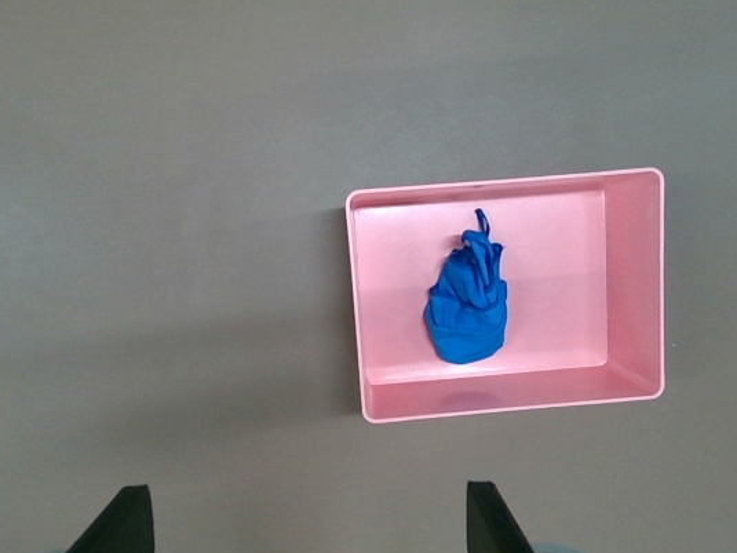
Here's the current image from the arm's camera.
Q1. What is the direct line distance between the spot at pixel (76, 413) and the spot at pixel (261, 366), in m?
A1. 0.236 meters.

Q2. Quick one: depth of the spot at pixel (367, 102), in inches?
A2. 24.3 inches.

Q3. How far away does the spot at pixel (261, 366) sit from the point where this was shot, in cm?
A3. 63.8 centimeters.

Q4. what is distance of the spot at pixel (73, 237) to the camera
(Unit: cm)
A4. 61.0 centimeters.

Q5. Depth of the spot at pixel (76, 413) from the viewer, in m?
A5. 0.629 meters.

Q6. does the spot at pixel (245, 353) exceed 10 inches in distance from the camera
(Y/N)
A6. Y.

